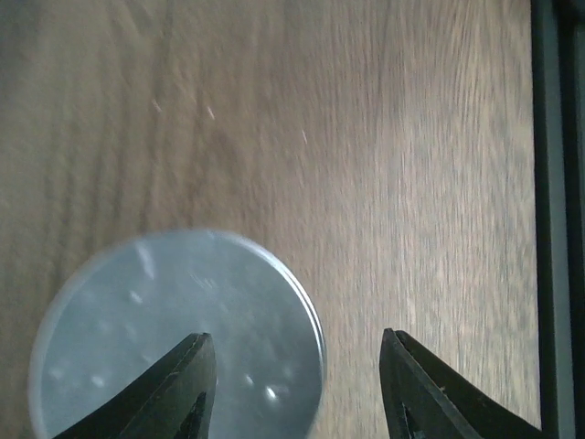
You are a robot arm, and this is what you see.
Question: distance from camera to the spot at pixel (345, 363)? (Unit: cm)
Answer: 17.2 cm

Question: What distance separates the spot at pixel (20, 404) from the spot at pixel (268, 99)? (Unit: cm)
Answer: 18.6 cm

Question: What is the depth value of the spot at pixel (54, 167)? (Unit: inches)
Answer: 6.9 in

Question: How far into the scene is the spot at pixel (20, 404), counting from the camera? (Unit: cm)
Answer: 16.2 cm

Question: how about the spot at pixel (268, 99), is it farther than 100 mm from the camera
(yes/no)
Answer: Yes

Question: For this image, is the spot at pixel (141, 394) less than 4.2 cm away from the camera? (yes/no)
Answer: No

